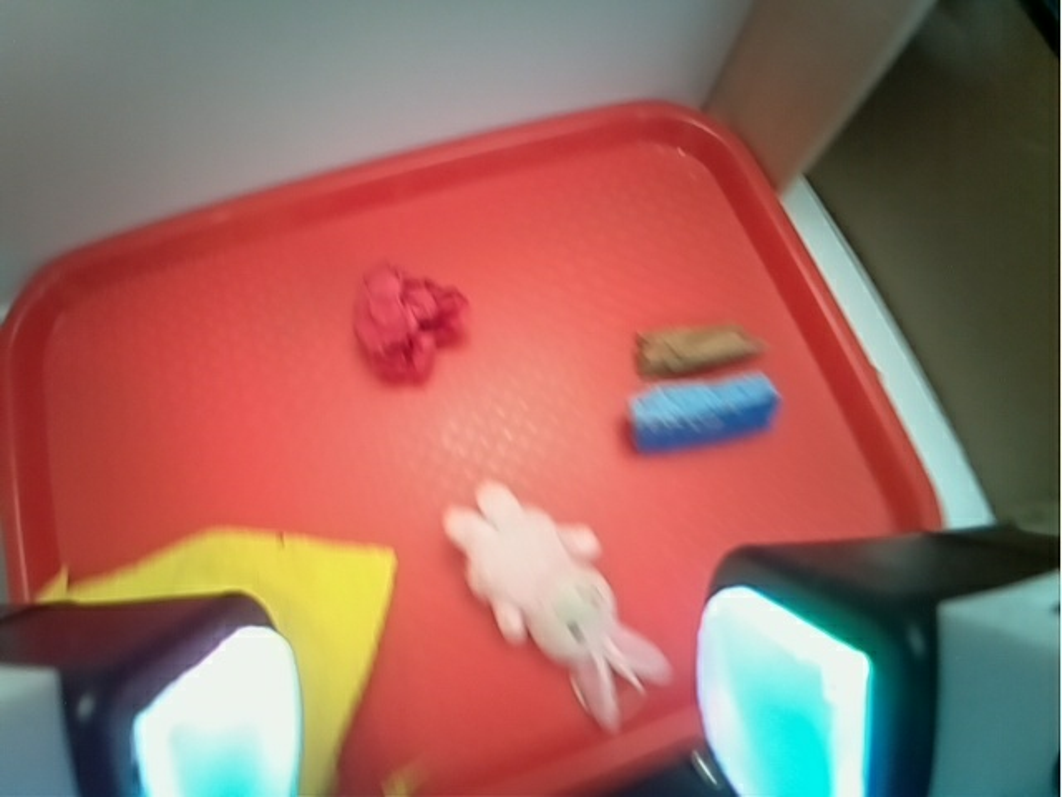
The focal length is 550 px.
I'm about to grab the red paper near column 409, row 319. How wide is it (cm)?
Just about 5.2 cm.
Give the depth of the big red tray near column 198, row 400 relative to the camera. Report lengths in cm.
27.7 cm.
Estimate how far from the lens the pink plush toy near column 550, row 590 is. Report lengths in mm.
Looks like 241 mm.
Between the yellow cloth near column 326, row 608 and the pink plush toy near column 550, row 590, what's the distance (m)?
Best guess: 0.103 m.
